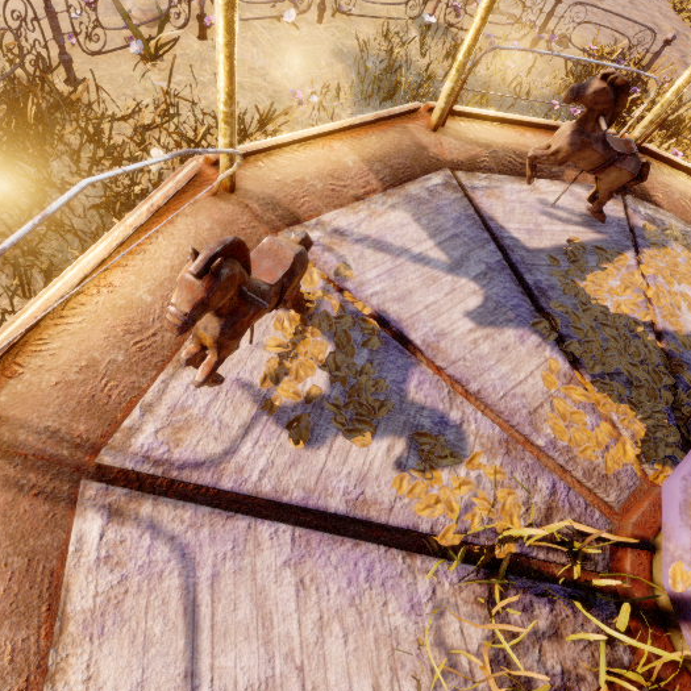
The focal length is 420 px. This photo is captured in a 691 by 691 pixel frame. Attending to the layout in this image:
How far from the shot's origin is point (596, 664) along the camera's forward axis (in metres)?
1.99

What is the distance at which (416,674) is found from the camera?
1757 mm

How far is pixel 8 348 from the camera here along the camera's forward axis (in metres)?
1.87

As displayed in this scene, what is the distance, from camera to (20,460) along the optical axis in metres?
1.73

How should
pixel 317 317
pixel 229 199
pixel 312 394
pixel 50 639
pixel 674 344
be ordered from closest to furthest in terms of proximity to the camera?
1. pixel 50 639
2. pixel 312 394
3. pixel 317 317
4. pixel 229 199
5. pixel 674 344

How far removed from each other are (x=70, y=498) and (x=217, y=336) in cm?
102

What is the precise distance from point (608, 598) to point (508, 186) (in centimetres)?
296

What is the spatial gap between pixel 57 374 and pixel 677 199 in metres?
5.08

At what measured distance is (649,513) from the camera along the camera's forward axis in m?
2.39

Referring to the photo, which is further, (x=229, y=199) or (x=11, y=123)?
(x=11, y=123)

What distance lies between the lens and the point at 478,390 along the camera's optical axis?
8.35 ft

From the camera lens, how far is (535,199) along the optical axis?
3.57 meters

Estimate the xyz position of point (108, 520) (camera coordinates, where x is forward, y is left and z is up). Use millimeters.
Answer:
(1758, 1005, -740)

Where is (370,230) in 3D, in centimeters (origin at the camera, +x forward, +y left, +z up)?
(296, -17, 81)

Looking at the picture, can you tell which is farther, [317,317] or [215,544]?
[317,317]

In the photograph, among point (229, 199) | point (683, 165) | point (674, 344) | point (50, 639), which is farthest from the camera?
point (683, 165)

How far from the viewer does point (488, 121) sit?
3.84m

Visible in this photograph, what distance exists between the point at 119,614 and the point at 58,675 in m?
0.25

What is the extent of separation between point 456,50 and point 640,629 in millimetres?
7784

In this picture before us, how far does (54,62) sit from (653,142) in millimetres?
8829

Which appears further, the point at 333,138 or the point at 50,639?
the point at 333,138

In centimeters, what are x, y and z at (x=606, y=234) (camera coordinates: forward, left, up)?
(355, -215, 92)

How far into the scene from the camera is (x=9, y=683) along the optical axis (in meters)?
1.47
